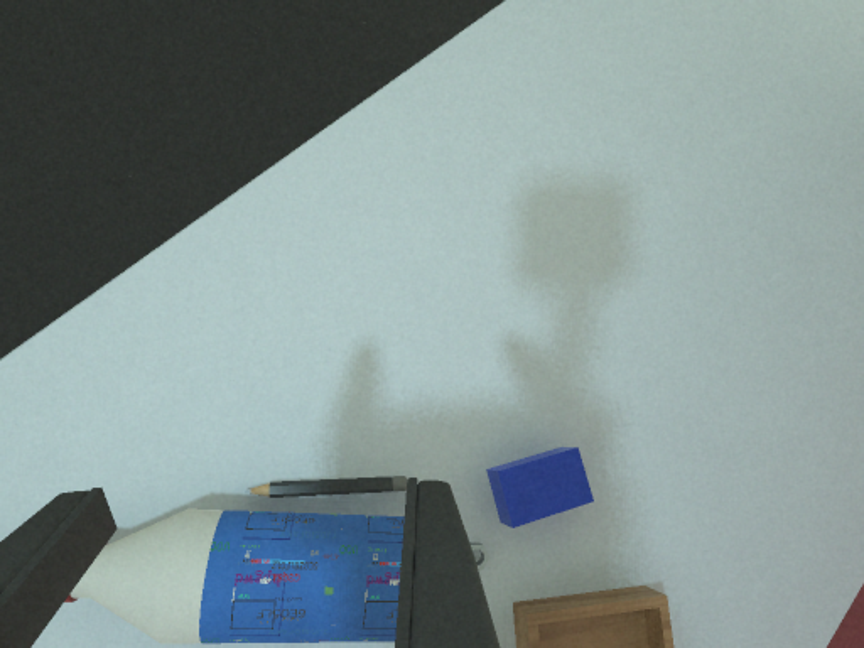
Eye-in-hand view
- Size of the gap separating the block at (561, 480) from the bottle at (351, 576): 56 millimeters
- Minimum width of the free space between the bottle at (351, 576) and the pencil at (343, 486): 15 millimeters
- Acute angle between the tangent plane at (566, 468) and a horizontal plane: 0 deg
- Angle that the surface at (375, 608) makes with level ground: 15 deg
